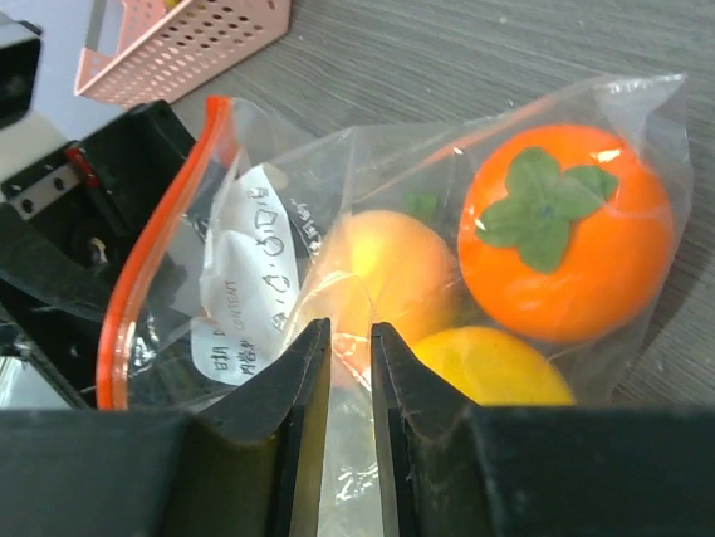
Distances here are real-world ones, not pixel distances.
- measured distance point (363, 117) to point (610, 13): 16.0 cm.
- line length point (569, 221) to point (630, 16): 13.6 cm.
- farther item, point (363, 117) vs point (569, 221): Point (363, 117).
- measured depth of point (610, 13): 24.0 cm.
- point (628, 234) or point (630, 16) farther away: Point (630, 16).
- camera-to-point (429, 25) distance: 32.0 cm.
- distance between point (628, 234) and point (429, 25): 22.0 cm.
